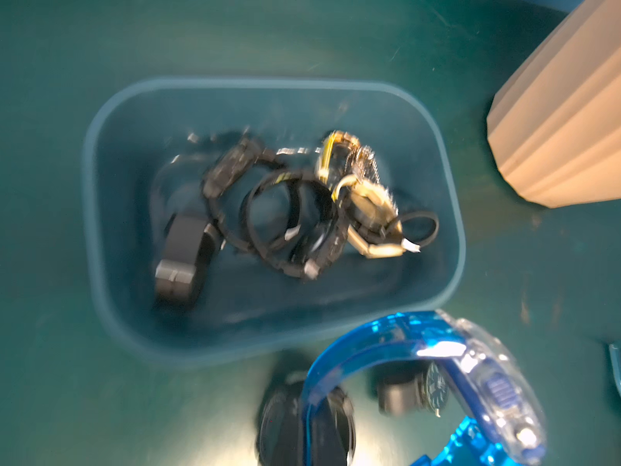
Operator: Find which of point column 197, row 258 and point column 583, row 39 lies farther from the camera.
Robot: point column 583, row 39
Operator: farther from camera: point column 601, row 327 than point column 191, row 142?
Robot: yes
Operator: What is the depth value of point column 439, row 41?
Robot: It's 31.3 cm away.
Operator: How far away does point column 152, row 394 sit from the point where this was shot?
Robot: Roughly 18.3 cm from the viewpoint.
